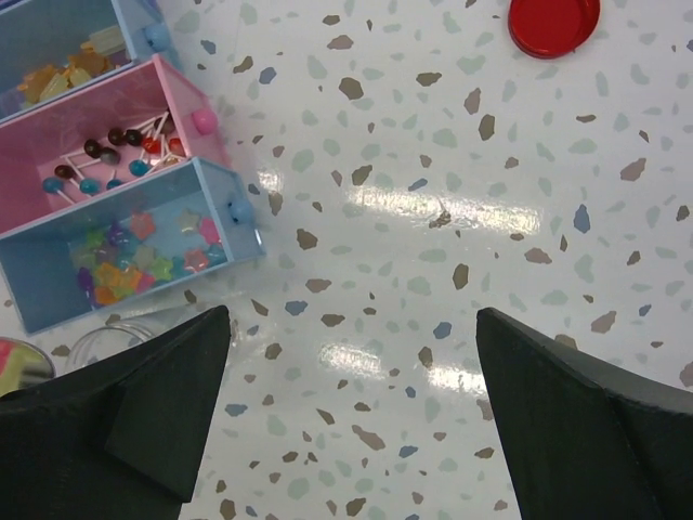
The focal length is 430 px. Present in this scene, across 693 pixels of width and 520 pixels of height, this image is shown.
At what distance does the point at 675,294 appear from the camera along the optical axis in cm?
32.5

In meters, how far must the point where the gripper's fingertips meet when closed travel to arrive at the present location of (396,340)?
0.20

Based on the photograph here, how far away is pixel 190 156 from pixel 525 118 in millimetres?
252

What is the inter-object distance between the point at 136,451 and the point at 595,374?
0.314ft

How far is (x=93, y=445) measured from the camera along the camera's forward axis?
7.3 centimetres

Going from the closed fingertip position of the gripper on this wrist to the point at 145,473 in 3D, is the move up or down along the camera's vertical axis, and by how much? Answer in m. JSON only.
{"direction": "down", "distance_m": 0.027}

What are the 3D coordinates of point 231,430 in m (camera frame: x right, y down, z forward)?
(-0.106, 0.140, 0.363)

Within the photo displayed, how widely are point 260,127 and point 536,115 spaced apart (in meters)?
0.22

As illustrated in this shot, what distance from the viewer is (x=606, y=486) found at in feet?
0.24

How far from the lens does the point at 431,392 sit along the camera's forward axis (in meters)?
0.34

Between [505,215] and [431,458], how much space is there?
206 millimetres

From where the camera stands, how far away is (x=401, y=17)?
0.34 meters

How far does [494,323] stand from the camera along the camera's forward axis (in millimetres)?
131

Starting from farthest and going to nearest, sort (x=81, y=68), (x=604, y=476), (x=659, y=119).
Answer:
(x=81, y=68) → (x=659, y=119) → (x=604, y=476)

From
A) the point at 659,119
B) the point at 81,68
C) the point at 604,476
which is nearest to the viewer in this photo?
the point at 604,476

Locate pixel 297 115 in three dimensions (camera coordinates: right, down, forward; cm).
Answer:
(-4.8, -12.4, 34.9)

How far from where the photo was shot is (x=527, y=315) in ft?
1.10

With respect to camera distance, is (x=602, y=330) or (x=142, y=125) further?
(x=142, y=125)

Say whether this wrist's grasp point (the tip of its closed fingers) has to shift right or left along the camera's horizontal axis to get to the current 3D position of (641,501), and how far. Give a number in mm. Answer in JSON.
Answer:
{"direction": "right", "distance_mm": 46}

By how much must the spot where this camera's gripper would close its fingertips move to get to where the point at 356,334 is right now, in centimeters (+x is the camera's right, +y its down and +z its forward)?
(0.3, 3.7, 20.0)

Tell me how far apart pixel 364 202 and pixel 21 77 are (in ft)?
1.01

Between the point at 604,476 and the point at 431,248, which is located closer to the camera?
the point at 604,476

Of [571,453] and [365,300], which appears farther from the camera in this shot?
[365,300]

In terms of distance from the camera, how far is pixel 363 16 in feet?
1.12

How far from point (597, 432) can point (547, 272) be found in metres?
0.28

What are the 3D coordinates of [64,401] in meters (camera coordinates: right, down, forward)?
(-0.048, 0.022, 0.069)

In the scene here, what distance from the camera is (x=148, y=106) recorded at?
338 millimetres
